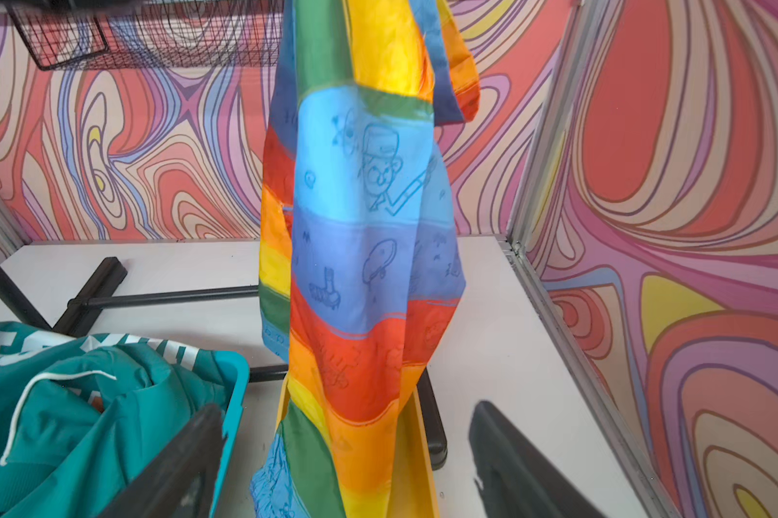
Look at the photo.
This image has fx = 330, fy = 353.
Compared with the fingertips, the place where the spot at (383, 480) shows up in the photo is lower.
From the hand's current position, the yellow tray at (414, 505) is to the right.
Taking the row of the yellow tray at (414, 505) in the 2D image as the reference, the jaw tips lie above it.
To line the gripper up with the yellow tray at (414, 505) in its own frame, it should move 7.4 cm to the right and 31.4 cm down.
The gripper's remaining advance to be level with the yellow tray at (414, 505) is 13.2 cm.
